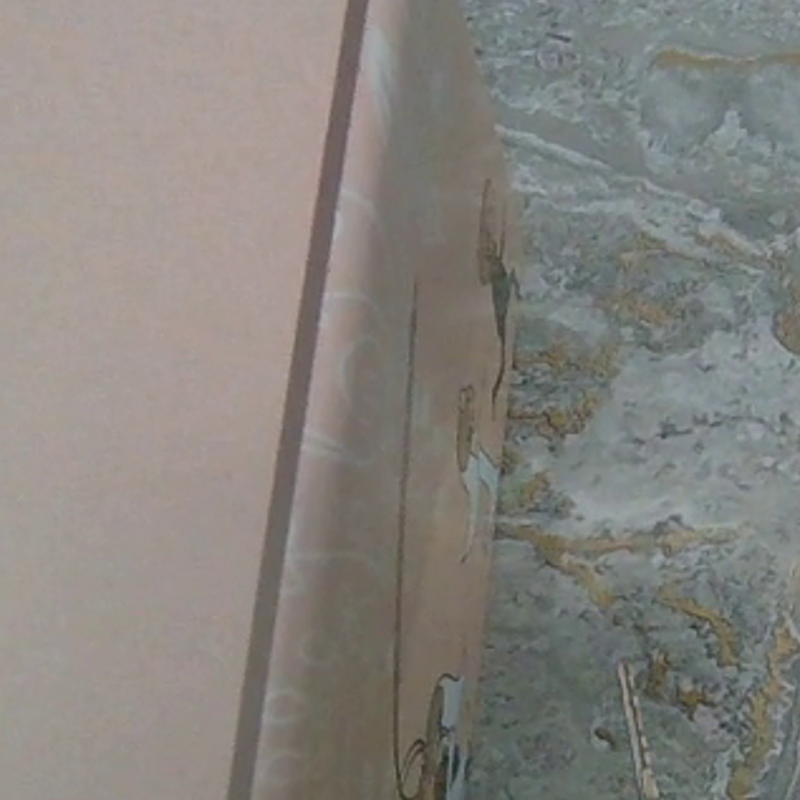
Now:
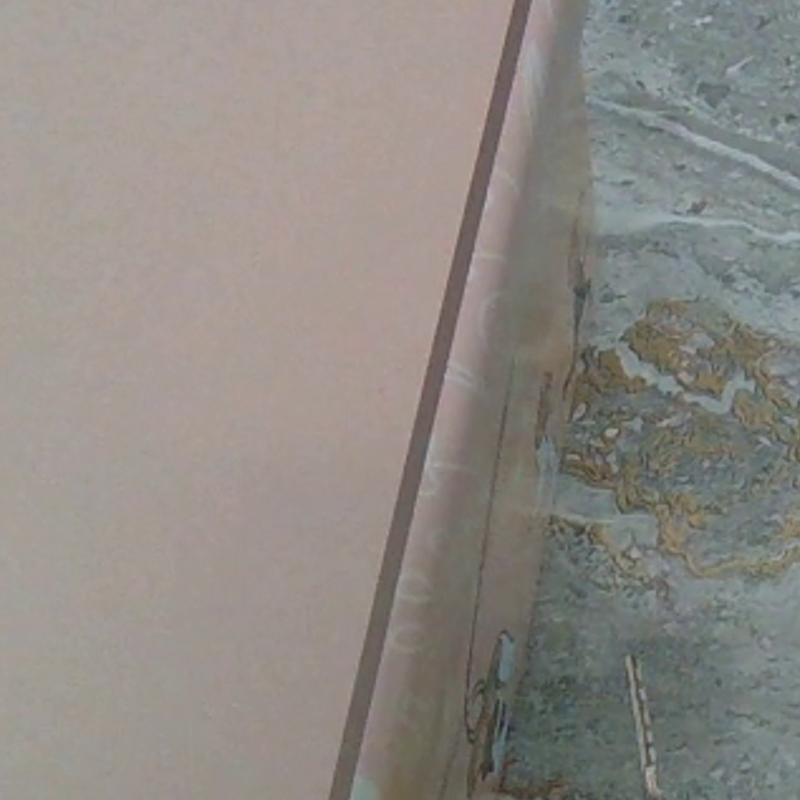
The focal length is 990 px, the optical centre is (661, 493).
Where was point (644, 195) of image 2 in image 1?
hidden
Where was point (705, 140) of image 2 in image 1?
hidden
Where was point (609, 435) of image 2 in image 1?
hidden
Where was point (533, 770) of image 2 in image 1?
hidden
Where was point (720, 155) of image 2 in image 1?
hidden
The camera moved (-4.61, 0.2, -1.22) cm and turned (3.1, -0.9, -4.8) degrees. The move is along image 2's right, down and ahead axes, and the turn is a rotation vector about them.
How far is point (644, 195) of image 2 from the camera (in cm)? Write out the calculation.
In image 1: hidden, so can't triangulate
Depth by eye ≈ 17.6 cm
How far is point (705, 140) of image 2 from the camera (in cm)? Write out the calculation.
In image 1: hidden, so can't triangulate
Depth by eye ≈ 17.8 cm
